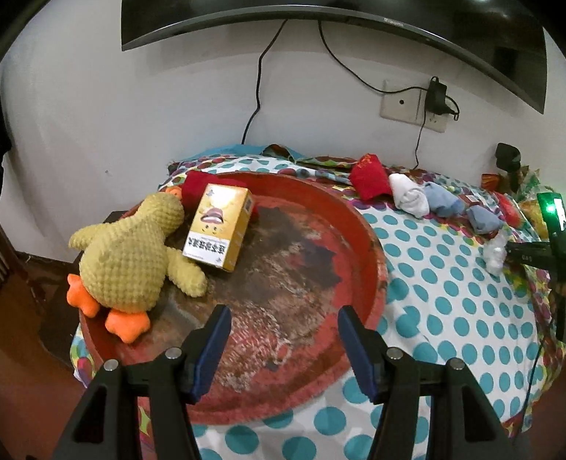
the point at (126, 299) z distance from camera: 0.152m
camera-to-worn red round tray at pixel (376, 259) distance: 0.198m
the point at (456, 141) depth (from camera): 0.401m
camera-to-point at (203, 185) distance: 0.266m
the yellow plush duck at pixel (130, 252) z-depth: 0.165m
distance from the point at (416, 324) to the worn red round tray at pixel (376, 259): 0.077m
